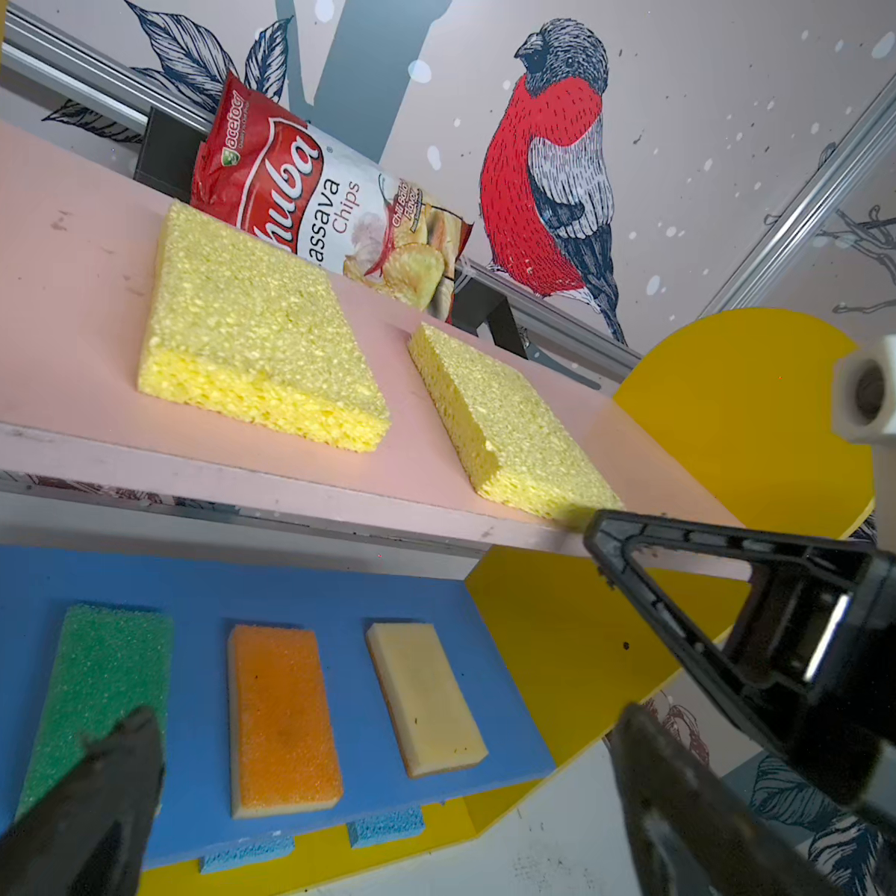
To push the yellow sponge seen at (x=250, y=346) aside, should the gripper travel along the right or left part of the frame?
left

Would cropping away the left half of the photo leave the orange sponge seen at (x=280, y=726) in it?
no

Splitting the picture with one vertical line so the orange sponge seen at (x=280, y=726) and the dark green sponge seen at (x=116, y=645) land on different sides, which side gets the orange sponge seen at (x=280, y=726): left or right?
right

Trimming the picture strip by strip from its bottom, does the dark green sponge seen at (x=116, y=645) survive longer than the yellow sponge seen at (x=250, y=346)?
no

